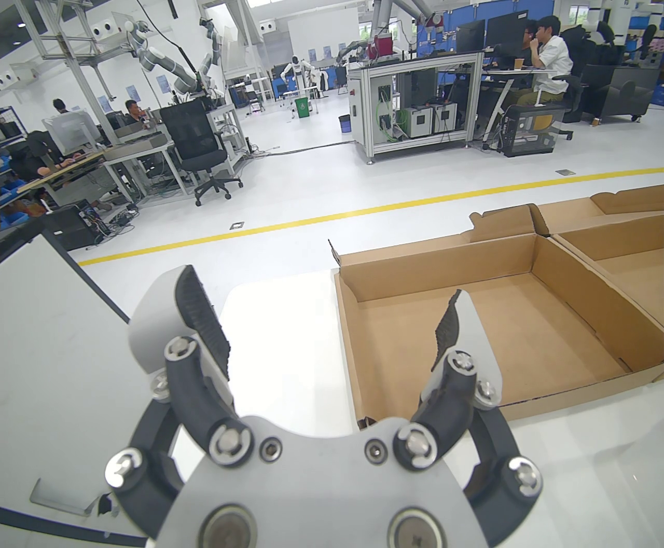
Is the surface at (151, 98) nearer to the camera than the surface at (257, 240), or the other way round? surface at (257, 240)
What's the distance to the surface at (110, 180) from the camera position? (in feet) 11
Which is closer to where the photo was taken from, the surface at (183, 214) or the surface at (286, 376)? surface at (286, 376)
